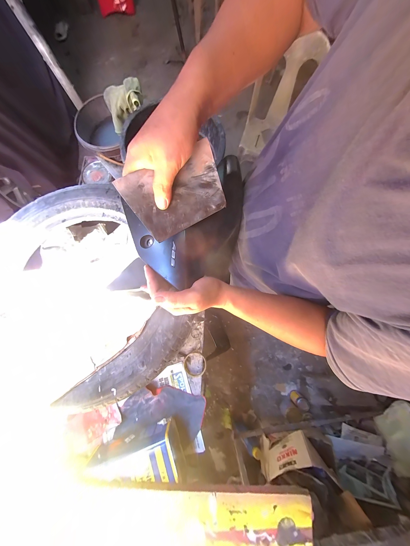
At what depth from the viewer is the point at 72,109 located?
1607 millimetres

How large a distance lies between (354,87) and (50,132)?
2.134 metres

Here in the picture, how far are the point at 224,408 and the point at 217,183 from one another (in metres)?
1.510

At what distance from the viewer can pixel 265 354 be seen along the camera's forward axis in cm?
127.3

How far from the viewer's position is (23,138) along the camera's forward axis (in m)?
1.255

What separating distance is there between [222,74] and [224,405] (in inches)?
63.22

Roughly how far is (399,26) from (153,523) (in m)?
1.300

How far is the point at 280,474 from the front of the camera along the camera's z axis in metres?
0.811

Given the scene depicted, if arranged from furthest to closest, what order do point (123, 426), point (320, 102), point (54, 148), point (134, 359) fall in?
1. point (54, 148)
2. point (123, 426)
3. point (134, 359)
4. point (320, 102)

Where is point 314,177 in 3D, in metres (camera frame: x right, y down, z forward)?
(0.140, -0.122, 0.224)

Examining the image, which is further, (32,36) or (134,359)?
(32,36)

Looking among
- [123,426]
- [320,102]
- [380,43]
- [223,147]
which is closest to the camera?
[380,43]

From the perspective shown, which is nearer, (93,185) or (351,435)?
(93,185)

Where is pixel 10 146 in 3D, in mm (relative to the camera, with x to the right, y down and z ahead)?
(-1288, -837, 1157)

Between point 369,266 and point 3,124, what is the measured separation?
199.1 centimetres

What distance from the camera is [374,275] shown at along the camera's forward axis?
0.551 feet

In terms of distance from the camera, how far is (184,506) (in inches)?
27.28

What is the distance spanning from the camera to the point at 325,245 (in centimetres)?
20.2

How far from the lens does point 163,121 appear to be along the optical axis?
0.652 feet

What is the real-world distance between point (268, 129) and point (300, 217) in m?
1.409

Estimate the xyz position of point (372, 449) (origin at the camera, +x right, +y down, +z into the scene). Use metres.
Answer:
(1.000, 1.055, 1.043)

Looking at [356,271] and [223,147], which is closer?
[356,271]

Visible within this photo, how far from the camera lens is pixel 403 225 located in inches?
5.74
